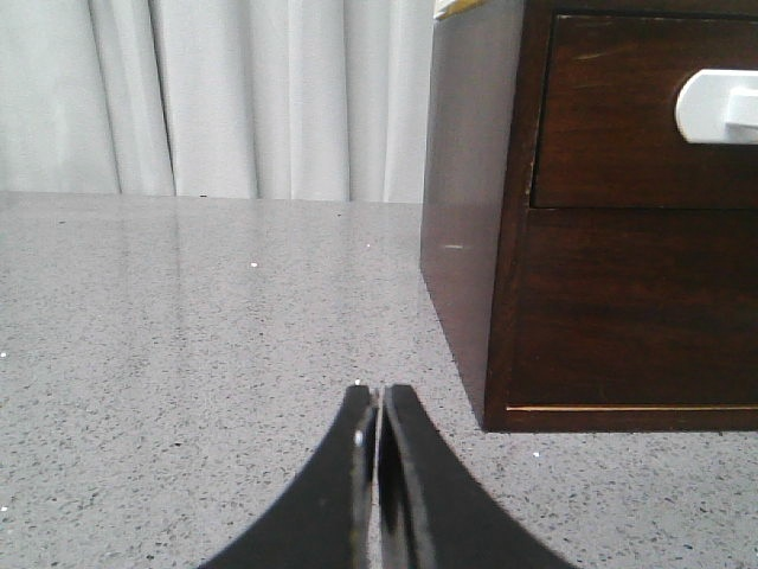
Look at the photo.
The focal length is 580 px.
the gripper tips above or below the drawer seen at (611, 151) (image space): Below.
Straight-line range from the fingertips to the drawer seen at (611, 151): 19 cm.
